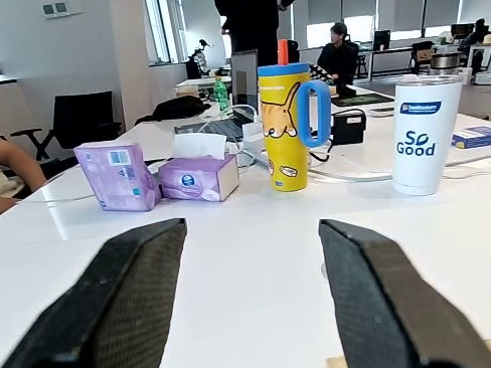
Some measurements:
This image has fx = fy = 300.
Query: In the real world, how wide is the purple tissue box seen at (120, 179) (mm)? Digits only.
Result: 102
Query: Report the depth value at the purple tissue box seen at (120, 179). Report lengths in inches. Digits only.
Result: 20.0
